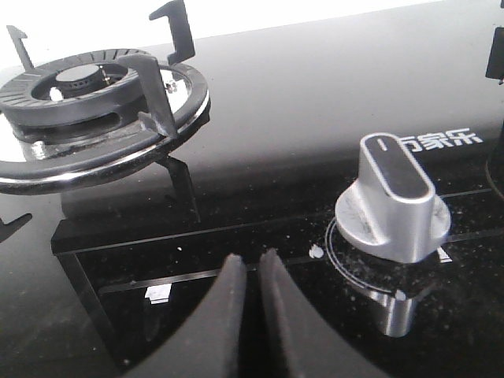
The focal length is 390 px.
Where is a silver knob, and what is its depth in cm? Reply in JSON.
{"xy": [391, 206], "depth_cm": 12.9}
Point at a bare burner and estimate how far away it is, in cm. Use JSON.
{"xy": [79, 94], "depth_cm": 30.6}
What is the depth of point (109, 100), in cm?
28.4
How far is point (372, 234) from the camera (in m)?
0.143
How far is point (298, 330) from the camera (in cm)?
7.5
